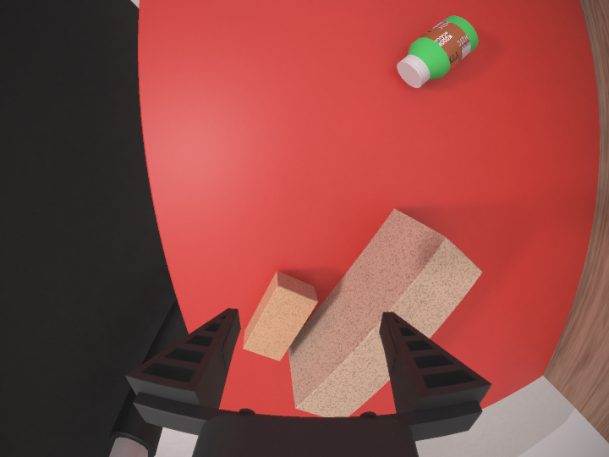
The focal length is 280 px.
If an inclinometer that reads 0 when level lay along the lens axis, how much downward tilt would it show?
72 deg
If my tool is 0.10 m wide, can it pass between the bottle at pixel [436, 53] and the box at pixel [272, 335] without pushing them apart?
yes
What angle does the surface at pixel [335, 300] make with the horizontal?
90 deg
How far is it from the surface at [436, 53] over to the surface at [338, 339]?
0.27 m
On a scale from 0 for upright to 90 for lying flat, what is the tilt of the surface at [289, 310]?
90 deg
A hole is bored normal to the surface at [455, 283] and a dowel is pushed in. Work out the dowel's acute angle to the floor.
90 deg
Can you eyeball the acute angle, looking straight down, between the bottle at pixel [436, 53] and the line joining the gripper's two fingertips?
43 deg
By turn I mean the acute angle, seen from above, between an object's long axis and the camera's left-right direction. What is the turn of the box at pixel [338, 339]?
55 deg
